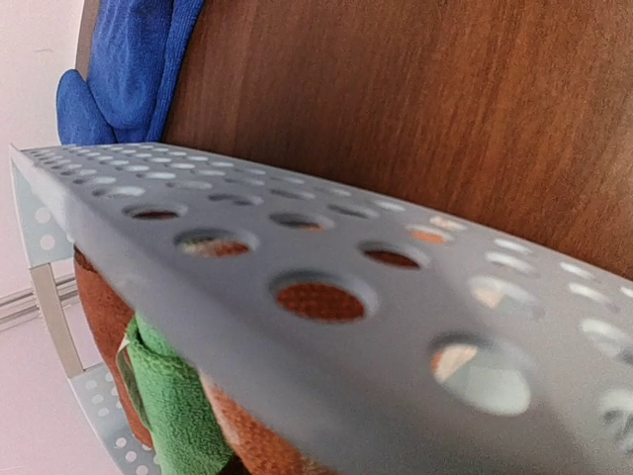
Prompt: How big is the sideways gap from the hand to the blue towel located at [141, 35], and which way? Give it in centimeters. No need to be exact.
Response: 9 centimeters to the left.

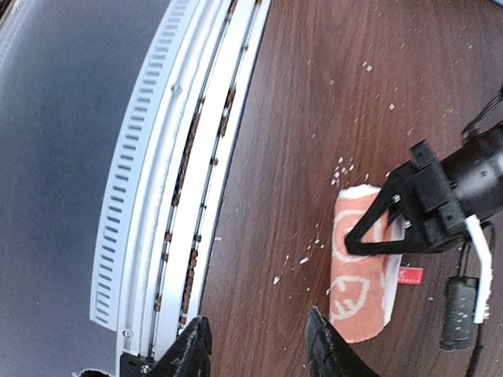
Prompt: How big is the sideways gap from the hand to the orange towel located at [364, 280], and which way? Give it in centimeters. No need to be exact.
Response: 9 centimeters to the right.

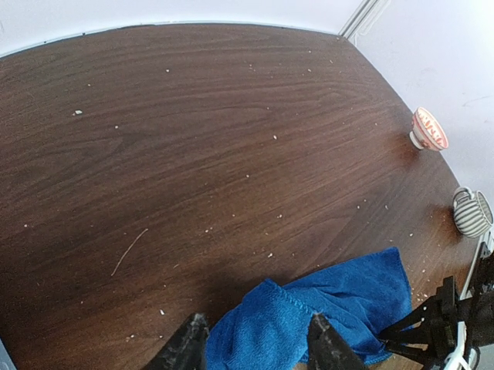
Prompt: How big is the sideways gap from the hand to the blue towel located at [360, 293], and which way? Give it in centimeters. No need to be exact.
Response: 12 centimeters to the right.

